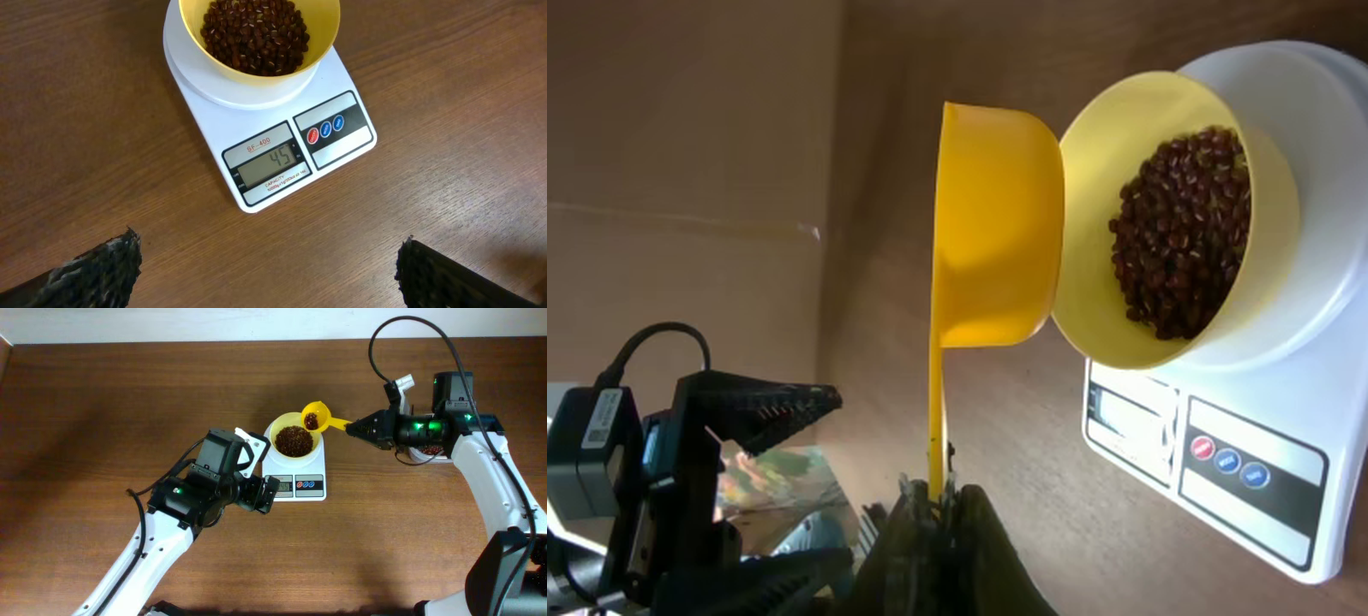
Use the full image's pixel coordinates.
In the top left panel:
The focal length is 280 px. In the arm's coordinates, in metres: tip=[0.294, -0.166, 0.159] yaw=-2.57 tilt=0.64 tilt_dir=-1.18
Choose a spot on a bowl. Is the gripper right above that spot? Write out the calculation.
Bowl: at (255, 34)
Where the gripper would land: (247, 221)
Offset right in the picture ≈ 0.000 m
Offset up in the picture ≈ 0.157 m
Picture right, in the arm's axes = (cos(yaw), sin(yaw)) = (cos(-2.57), sin(-2.57)) = (-0.841, -0.541)
Picture up, in the arm's axes = (-sin(yaw), cos(yaw)) = (0.541, -0.841)
Move = offset right × picture right + offset up × picture up = 0.000 × (-0.841, -0.541) + 0.157 × (0.541, -0.841) = (0.085, -0.132) m
New position = tip + move = (0.294, -0.166) + (0.085, -0.132) = (0.379, -0.298) m
Distance to move = √(0.085² + (-0.132)²) = 0.157 m
Lined up (within 0.02 m)? 0.157 ≥ 0.02, so no
